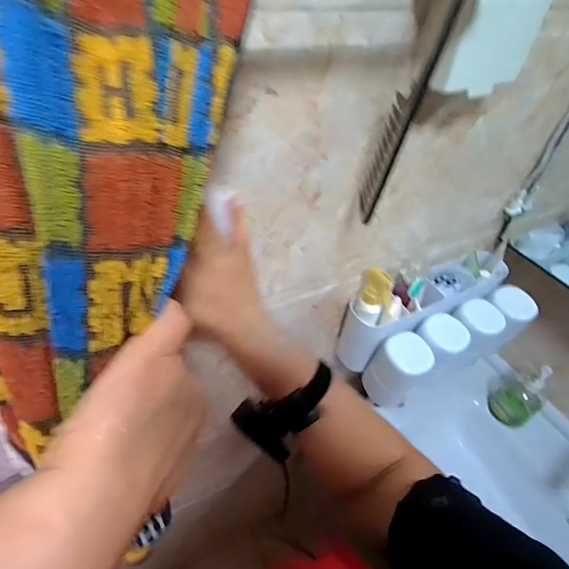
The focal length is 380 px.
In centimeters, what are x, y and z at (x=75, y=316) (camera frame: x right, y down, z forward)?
(-10.1, 1.5, 18.1)

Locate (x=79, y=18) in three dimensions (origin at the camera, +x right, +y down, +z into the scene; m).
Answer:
(-0.087, -0.113, 0.159)

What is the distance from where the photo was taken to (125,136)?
171 mm

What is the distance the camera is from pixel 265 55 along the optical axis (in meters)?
0.285

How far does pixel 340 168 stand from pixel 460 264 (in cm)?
31.7

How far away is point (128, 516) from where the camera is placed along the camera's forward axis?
0.168 metres

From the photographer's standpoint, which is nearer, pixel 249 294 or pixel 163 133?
pixel 163 133

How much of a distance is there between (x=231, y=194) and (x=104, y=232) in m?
0.178

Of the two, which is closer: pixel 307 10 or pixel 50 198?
pixel 50 198

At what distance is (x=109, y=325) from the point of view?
0.186 m

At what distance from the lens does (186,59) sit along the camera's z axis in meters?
0.175

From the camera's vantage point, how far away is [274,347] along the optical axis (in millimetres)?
384

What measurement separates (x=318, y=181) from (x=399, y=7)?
0.514 ft

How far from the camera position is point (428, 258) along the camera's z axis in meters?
0.584

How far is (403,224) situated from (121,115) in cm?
41.3

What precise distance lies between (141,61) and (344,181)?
0.897 ft

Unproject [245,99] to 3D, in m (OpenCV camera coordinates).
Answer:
(-0.031, -0.146, 0.297)

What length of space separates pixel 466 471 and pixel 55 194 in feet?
2.857

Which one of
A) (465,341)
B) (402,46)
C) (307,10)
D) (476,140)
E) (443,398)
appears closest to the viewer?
(307,10)

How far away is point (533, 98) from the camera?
45.8 centimetres

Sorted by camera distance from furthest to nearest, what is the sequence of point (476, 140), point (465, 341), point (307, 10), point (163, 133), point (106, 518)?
point (465, 341) > point (476, 140) > point (307, 10) > point (163, 133) > point (106, 518)

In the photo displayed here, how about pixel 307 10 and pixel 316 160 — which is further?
pixel 316 160

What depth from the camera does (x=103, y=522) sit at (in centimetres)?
15.5
